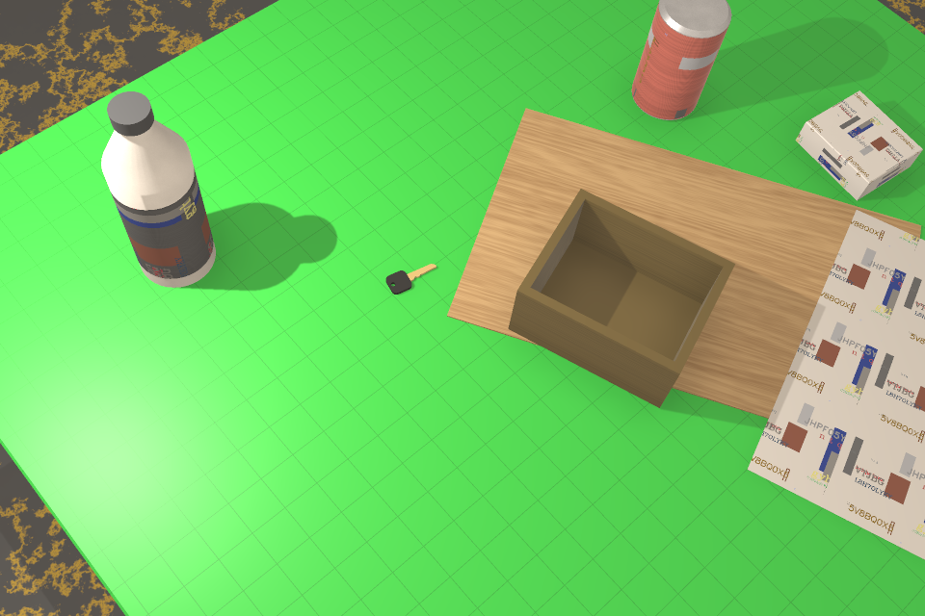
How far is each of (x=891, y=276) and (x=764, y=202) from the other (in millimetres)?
132

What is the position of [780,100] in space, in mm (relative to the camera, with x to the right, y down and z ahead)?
(320, -209, 1031)

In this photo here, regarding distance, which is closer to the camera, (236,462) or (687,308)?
(236,462)

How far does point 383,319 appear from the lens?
0.880 meters

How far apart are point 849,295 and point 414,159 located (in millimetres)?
415

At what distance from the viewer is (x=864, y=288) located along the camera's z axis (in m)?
0.928

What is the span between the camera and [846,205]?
972 millimetres

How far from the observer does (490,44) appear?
104.0 cm

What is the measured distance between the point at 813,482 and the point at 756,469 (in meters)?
0.047

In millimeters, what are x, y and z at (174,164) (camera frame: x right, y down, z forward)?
(-214, -107, 763)

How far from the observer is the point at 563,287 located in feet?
2.963

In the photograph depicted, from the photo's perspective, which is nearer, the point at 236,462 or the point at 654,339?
the point at 236,462

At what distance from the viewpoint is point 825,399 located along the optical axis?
87.1 centimetres

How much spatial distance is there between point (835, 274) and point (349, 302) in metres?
0.440

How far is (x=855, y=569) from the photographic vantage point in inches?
31.62

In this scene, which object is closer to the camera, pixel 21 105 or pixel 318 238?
pixel 318 238

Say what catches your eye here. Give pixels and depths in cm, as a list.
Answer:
- bin (621,295): 90.3 cm
- box (858,144): 97.2 cm

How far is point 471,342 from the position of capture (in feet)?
2.873
